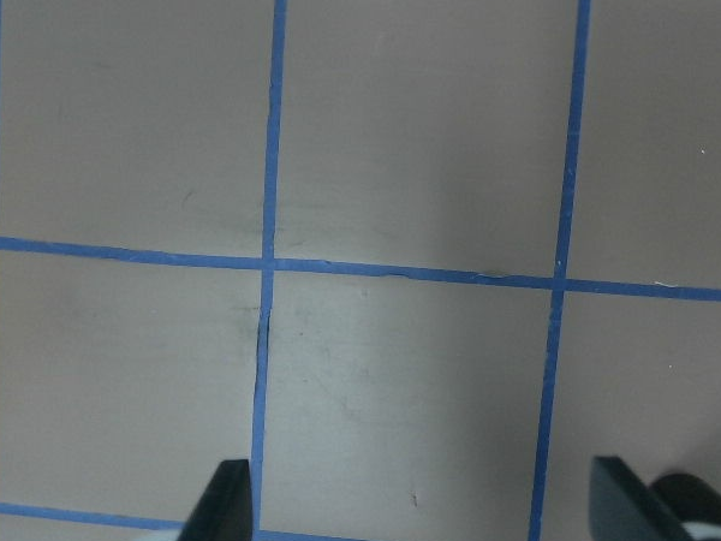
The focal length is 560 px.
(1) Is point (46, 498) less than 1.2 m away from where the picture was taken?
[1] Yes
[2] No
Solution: 1
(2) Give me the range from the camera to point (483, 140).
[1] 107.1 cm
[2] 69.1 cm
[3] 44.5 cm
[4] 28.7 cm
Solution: 3
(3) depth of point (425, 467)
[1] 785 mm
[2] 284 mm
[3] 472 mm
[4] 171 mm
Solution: 3
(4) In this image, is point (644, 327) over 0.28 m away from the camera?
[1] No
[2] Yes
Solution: 2
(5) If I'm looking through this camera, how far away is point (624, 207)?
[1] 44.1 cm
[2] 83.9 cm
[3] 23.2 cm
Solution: 1
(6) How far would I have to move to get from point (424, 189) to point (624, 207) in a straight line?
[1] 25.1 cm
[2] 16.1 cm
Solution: 2
